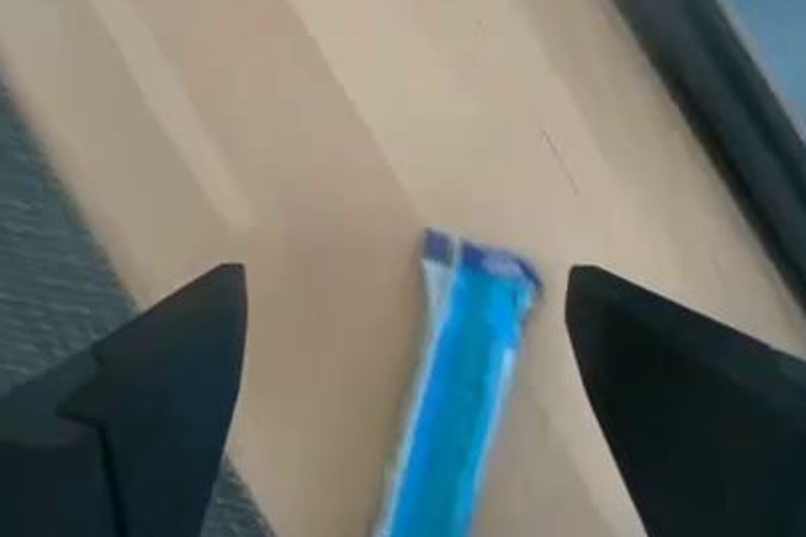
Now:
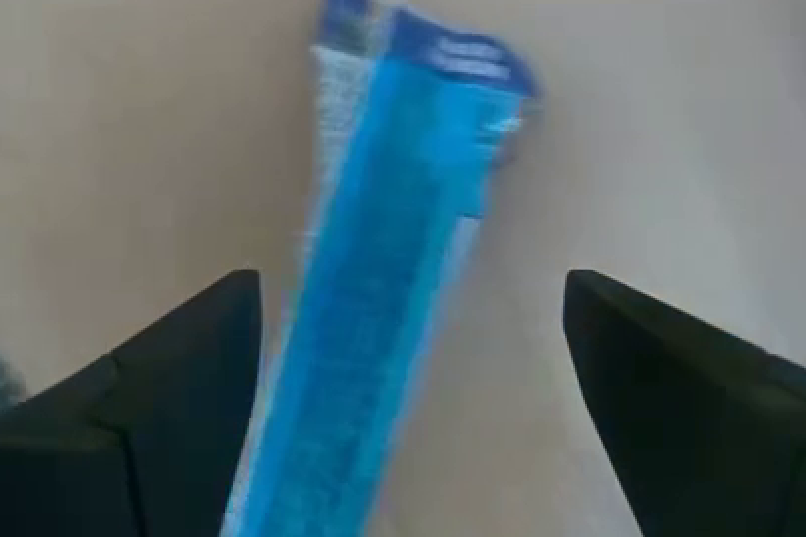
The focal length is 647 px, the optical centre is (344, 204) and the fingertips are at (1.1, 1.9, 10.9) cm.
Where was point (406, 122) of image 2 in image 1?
[473, 303]
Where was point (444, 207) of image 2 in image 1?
[498, 341]
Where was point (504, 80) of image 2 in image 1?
[522, 276]
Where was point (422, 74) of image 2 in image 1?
[479, 275]
